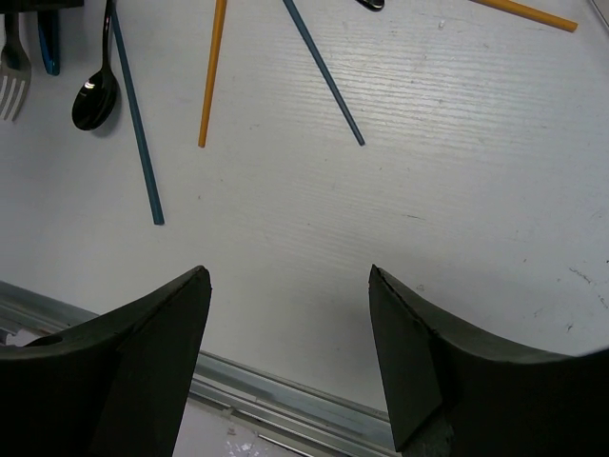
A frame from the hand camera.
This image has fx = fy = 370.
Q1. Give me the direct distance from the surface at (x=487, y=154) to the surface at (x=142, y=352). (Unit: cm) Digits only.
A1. 24.3

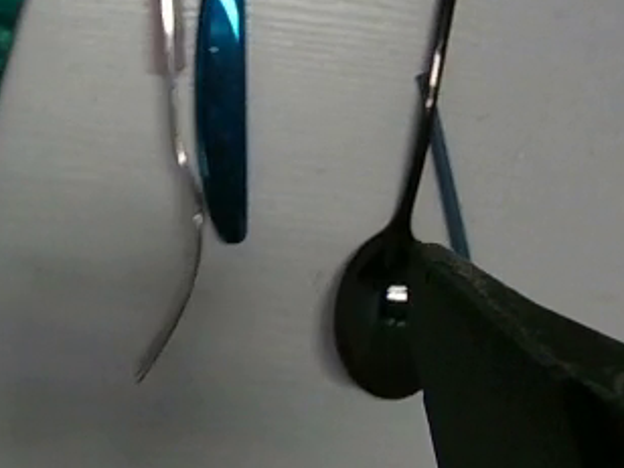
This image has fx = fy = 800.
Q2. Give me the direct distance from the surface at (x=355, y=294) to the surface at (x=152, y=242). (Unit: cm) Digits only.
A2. 6.9

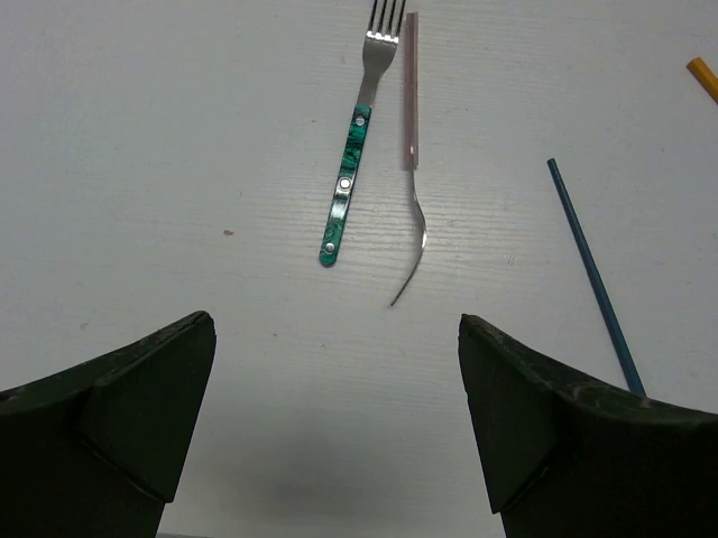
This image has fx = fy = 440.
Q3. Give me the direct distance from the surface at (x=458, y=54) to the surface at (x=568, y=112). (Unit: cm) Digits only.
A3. 9.1

